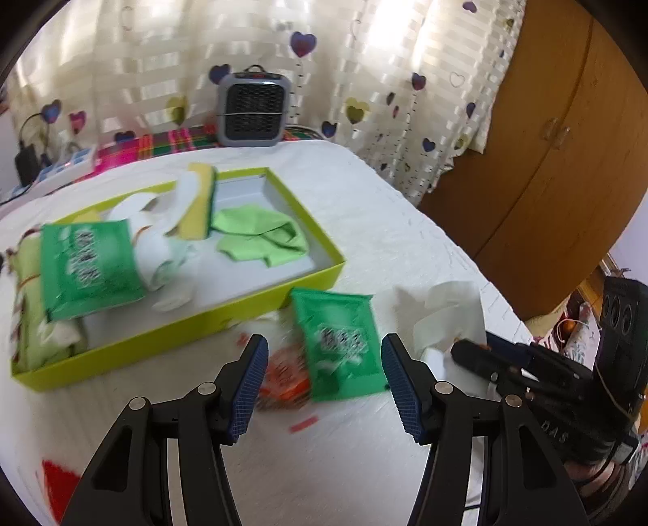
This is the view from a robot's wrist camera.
<question>Looking at this photo, what's the depth of the yellow-green box at (320, 279)?
[1] 181mm
[2] 82mm
[3] 122mm
[4] 269mm</question>
<answer>1</answer>
<question>Which one is closer to the lens, the surface at (390, 133) or the surface at (231, 209), in this image?
[1] the surface at (390, 133)
[2] the surface at (231, 209)</question>
<answer>2</answer>
<question>Find the distance between the green tea packet at (338, 348) and the camera.
[1] 693mm
[2] 73mm
[3] 327mm
[4] 154mm</question>
<answer>4</answer>
<question>How far is the surface at (356, 313) from me, looking through this camera?
[1] 95mm
[2] 183mm
[3] 353mm</question>
<answer>2</answer>
